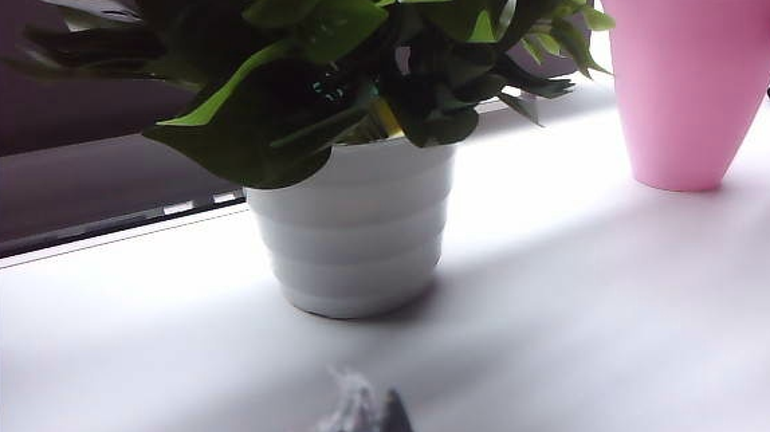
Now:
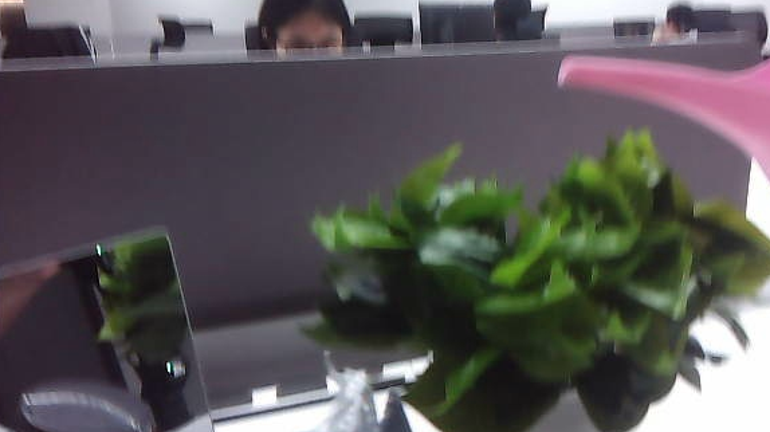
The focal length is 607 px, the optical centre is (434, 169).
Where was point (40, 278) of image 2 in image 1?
out of view
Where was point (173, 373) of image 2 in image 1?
out of view
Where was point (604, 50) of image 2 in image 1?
out of view
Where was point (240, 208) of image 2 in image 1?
out of view
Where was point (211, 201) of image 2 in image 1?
out of view
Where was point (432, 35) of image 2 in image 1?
out of view
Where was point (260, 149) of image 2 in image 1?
out of view
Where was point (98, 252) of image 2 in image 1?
out of view
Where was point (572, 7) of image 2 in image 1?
out of view
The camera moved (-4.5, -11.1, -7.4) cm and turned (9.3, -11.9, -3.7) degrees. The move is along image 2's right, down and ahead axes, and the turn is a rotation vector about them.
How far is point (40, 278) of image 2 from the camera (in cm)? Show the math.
Same point in image 1: out of view, so can't triangulate
Depth ≈ 41.0 cm
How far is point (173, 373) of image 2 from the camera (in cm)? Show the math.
Same point in image 1: out of view, so can't triangulate
Depth ≈ 46.4 cm
